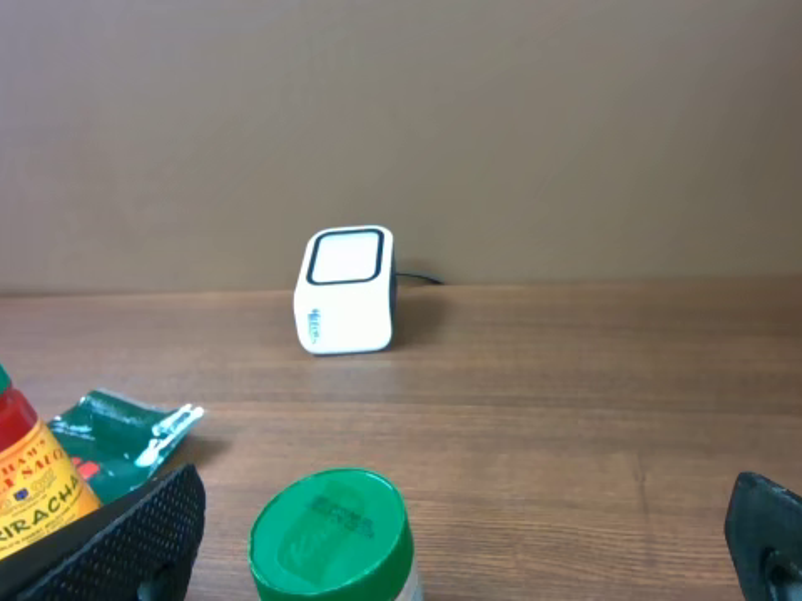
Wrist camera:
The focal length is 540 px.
If a vertical crop line were drawn between the green ribbed lid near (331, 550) and the bottle near (12, 489), which side, left or right, should you keep to retain the green ribbed lid?
1) right 2) left
1
If a person described the bottle near (12, 489) as being to the left of the green ribbed lid here, did they make an error?
1) no 2) yes
1
